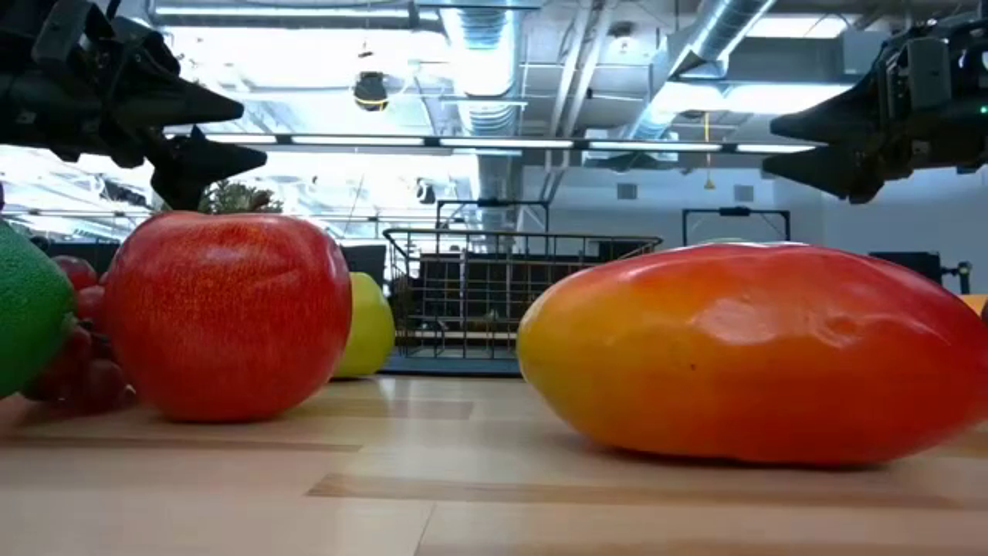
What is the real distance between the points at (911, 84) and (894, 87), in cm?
2.2
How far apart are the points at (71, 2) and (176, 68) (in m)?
0.124
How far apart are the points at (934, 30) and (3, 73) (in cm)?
67.3
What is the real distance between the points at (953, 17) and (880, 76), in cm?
8.1
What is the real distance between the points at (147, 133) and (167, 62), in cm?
7.1
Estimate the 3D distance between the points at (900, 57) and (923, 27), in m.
0.059
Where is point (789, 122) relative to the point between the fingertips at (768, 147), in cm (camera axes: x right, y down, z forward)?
-0.8, -0.7, -4.6
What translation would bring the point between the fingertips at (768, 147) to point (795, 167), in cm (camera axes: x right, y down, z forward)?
3.9, 1.2, 2.6
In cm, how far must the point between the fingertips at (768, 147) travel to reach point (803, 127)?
5.2
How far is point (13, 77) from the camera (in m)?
0.358
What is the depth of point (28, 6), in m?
0.370
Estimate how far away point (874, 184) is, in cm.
44.9
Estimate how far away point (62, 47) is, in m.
0.296
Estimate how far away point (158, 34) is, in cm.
39.9
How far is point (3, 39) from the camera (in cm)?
36.4
